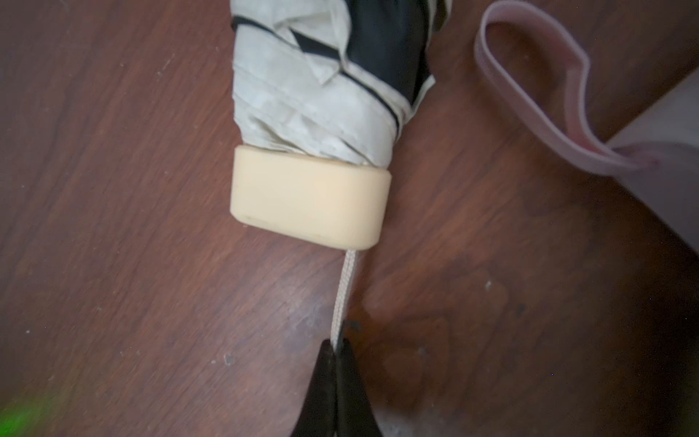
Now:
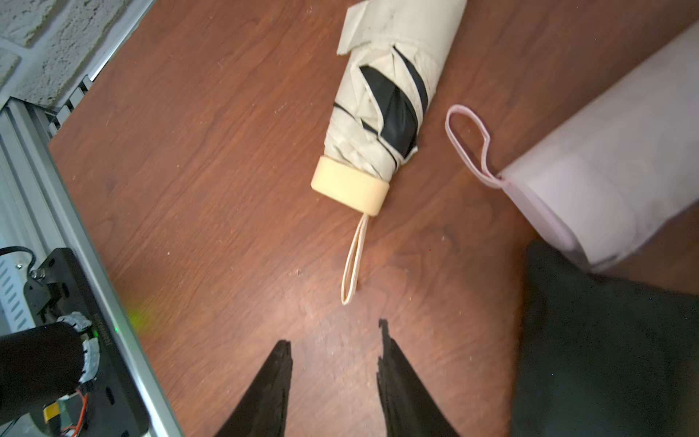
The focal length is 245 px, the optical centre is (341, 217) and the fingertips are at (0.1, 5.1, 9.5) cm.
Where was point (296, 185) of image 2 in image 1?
[207, 203]
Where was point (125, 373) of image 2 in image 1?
out of view
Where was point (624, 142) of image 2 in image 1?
out of view
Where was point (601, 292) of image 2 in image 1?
out of view
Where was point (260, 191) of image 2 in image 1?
[150, 217]
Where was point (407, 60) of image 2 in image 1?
out of view
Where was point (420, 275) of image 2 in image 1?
[448, 359]
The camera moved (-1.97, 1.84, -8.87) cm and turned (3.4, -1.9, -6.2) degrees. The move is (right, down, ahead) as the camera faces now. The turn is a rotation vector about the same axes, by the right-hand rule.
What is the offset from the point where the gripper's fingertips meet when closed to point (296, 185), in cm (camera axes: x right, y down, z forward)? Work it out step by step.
Match in image 1: (207, 203)
Lens distortion: small
Corrected for the turn = (207, 203) rotated by (-3.4, 1.9, 6.2) degrees = (219, 204)
Parallax in x = 219 − 296 = -77 px
Pixels from centre = 219 − 341 = -122 px
Depth = (focal length × move right − pixels from centre × move ahead) / parallax = (245 × (-1.97) − (-122) × (-8.87)) / (-77) = (-482.65 − 1082.14) / (-77) = -1564.79 / (-77) = 20.3 cm
Right of the camera ≈ -3.8 cm
Down from the camera ≈ -2.4 cm
Offset = (right, down, depth) − fingertips = (-3.8, -2.4, 20.3) − (0.1, 5.1, 9.5) = (-3.9, -7.5, 10.8) cm
Between the fingers? no
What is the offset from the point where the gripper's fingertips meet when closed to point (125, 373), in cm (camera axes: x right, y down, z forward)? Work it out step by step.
Match in image 1: out of view, so can't triangulate
Depth ≈ 22.8 cm
Right of the camera ≈ -20.2 cm
Down from the camera ≈ 13.6 cm
Offset = (right, down, depth) − fingertips = (-20.2, 13.6, 22.8) − (0.1, 5.1, 9.5) = (-20.3, 8.5, 13.3) cm
Between the fingers? no
